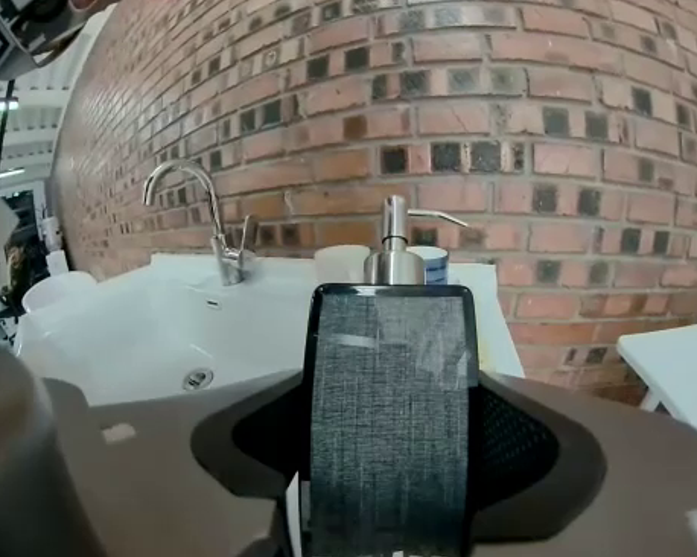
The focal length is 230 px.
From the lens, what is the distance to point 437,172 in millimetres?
317

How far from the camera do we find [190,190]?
0.57 metres

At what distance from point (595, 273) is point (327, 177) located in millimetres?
509

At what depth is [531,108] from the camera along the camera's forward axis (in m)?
0.22

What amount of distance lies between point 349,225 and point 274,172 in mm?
194

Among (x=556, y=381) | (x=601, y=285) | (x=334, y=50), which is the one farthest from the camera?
(x=556, y=381)

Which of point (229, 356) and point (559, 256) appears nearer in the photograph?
point (559, 256)

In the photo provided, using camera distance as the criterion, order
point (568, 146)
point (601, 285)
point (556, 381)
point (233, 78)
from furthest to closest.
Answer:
1. point (233, 78)
2. point (556, 381)
3. point (601, 285)
4. point (568, 146)

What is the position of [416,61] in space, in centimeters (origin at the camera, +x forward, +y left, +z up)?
(26.2, -9.1, 34.2)

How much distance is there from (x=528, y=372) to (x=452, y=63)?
1.930 feet

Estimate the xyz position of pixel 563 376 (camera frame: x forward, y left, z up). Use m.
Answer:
(0.336, -0.438, -0.222)

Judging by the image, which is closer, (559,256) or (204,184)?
(559,256)

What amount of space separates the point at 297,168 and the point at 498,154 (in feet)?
1.16

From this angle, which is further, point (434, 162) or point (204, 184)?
point (204, 184)

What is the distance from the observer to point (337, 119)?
0.35 metres

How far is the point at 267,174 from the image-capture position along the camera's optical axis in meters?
0.45

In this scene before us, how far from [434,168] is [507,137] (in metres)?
0.12

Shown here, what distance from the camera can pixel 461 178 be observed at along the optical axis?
304 millimetres

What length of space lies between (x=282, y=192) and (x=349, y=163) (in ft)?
0.51

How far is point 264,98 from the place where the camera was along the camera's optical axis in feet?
1.28

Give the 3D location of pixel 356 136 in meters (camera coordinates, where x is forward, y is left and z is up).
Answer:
(0.348, -0.007, 0.238)

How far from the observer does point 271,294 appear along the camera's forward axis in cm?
43.4

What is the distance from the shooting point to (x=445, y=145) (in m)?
0.30
